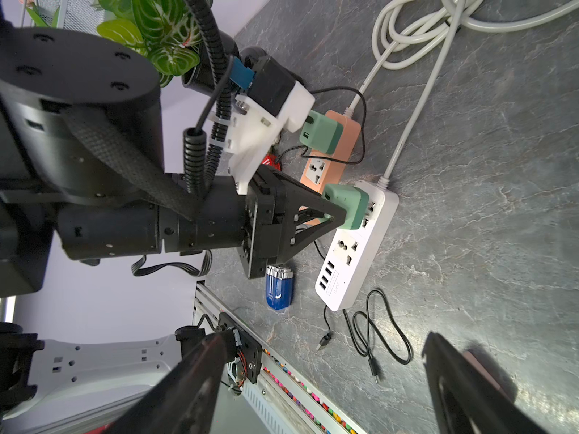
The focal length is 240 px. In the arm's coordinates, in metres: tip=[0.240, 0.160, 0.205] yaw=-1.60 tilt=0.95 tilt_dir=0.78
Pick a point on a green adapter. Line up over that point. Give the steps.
Green adapter: at (320, 134)
Where the gripper would land: (470, 290)
Offset right in the picture ≈ -0.139 m
Offset up in the picture ≈ 0.168 m
Picture right, in the arm's axes = (cos(yaw), sin(yaw)) = (cos(-1.60), sin(-1.60)) = (-0.029, -1.000)
Picture up, in the arm's axes = (-sin(yaw), cos(yaw)) = (1.000, -0.029)
Move = offset right · picture right + offset up · picture up = -0.139 · (-0.029, -1.000) + 0.168 · (1.000, -0.029) = (0.172, 0.134) m
New position = tip + move = (0.240, 0.160) + (0.172, 0.134) = (0.412, 0.294) m
Distance to move = √(0.172² + 0.134²) = 0.218 m
Lined up already (within 0.02 m)? 0.218 ≥ 0.02, so no
